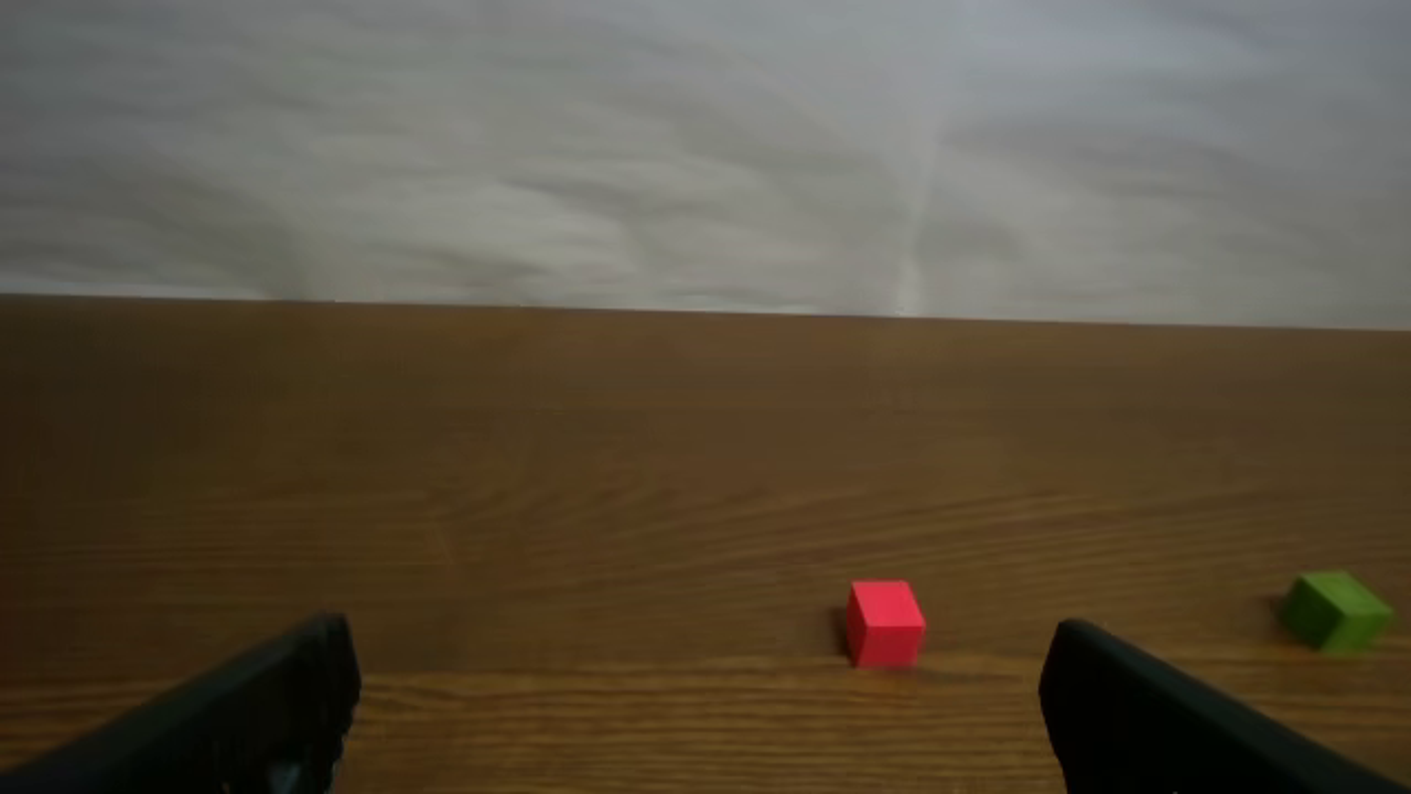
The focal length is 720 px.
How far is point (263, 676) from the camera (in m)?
0.081
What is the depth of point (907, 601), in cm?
31.8
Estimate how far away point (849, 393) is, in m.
0.536
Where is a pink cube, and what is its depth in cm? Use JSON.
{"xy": [887, 623], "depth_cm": 30.5}
